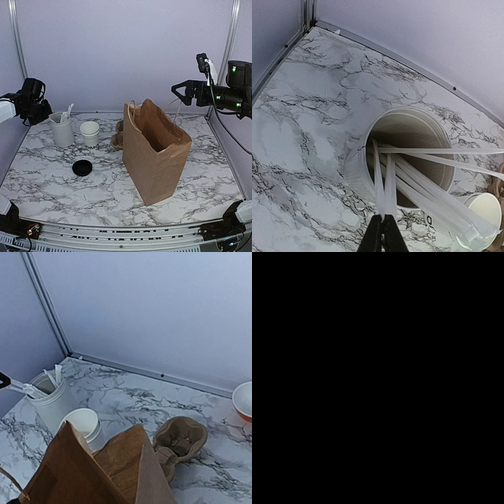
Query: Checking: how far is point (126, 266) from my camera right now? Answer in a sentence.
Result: In this image, the depth of point (126, 266) is roughly 619 millimetres.
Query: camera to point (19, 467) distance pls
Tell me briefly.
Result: Point (19, 467) has a depth from the camera of 640 millimetres.
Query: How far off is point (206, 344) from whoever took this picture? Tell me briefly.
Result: Along the camera's viewing axis, point (206, 344) is 626 millimetres out.
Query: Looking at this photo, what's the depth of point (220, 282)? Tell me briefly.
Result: Looking through the camera, point (220, 282) is about 500 millimetres away.
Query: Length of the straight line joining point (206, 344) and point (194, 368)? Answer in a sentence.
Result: Measured in 3D, the distance from point (206, 344) to point (194, 368) is 98 millimetres.
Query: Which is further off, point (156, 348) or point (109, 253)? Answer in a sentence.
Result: In terms of distance to the camera, between point (156, 348) and point (109, 253) the larger belongs to point (156, 348).
